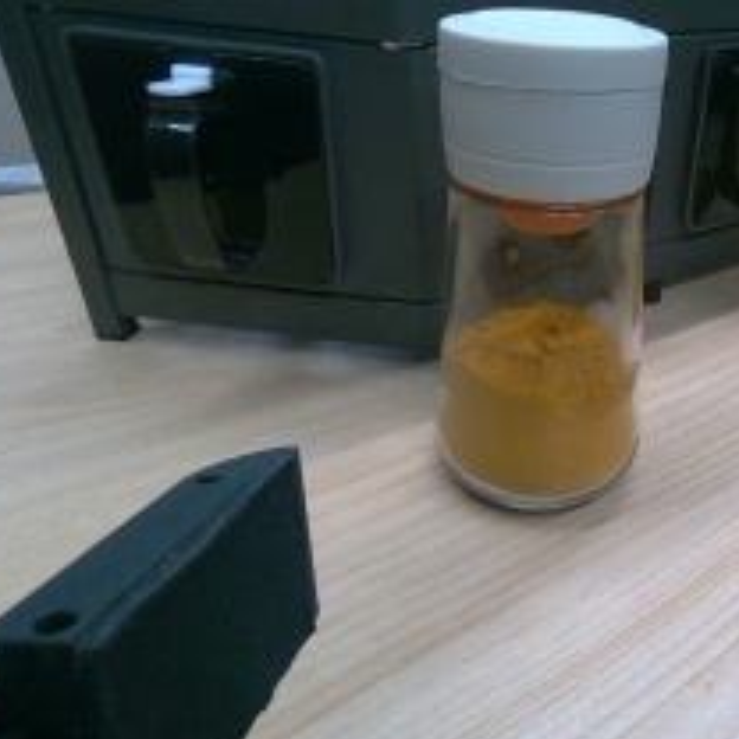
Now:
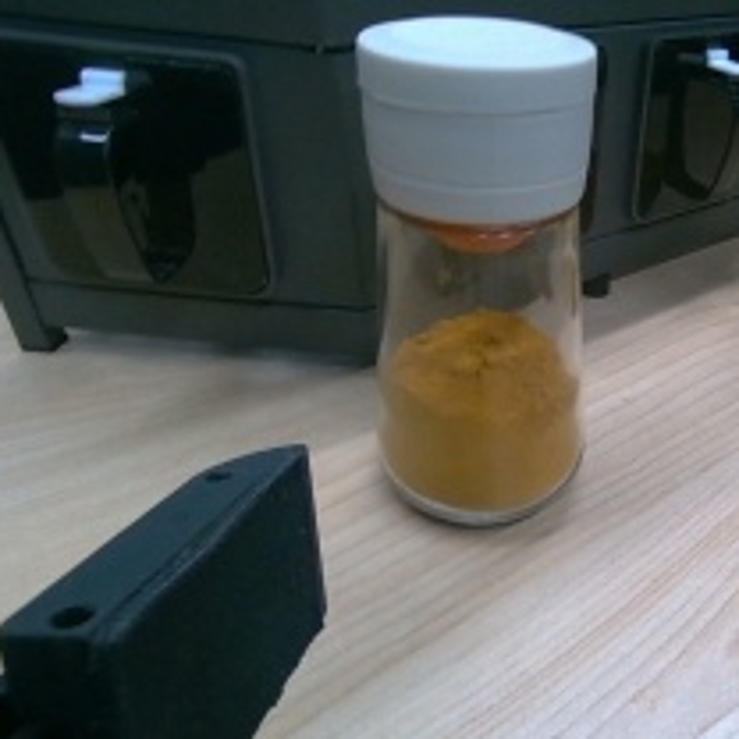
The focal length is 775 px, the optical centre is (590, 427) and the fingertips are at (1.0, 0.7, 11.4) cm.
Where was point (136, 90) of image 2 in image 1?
[221, 84]
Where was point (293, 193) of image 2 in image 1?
[364, 189]
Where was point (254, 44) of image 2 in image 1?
[333, 41]
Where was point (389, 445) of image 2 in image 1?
[448, 429]
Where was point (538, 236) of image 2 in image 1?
[605, 219]
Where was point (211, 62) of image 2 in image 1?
[292, 58]
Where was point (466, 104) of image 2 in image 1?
[541, 81]
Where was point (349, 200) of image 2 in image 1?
[416, 197]
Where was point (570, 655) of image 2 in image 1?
[625, 637]
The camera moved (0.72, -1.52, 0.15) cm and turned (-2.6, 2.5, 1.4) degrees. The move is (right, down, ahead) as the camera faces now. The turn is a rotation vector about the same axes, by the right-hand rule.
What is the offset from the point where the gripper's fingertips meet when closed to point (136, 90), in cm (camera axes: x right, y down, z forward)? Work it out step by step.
Match in image 1: (221, 84)
Lens distortion: small
Without the rotation = (221, 84) rotated by (2.6, -2.5, -1.4) degrees = (161, 43)
Parallax in y = 43 − 90 = -47 px
Pixels from centre = 43 − 427 = -384 px
Depth = (focal length × move down − pixels from centre × move ahead) / parallax = (775 × (-1.52) − (-384) × 0.15) / (-47) = (-1178 − (-57.6)) / (-47) = -1120.4 / (-47) = 23.8 cm
Right of the camera ≈ -14.1 cm
Down from the camera ≈ -10.5 cm
Offset = (right, down, depth) − fingertips = (-14.1, -10.5, 23.8) − (1.0, 0.7, 11.4) = (-15.1, -11.2, 12.4) cm
Between the fingers? no
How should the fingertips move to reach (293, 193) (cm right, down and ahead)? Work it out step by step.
Match in image 1: (364, 189)
Lens distortion: small
Without the rotation = (364, 189) rotated by (2.6, -2.5, -1.4) degrees = (317, 152)
Parallax in y = 152 − 193 = -41 px
Pixels from centre = 152 − 427 = -275 px
Depth = (focal length × move down − pixels from centre × move ahead) / parallax = (775 × (-1.52) − (-275) × 0.15) / (-41) = (-1178 − (-41.25)) / (-41) = -1136.75 / (-41) = 27.7 cm
Right of the camera ≈ -10.8 cm
Down from the camera ≈ -8.5 cm
Offset = (right, down, depth) − fingertips = (-10.8, -8.5, 27.7) − (1.0, 0.7, 11.4) = (-11.8, -9.2, 16.3) cm
Between the fingers? no
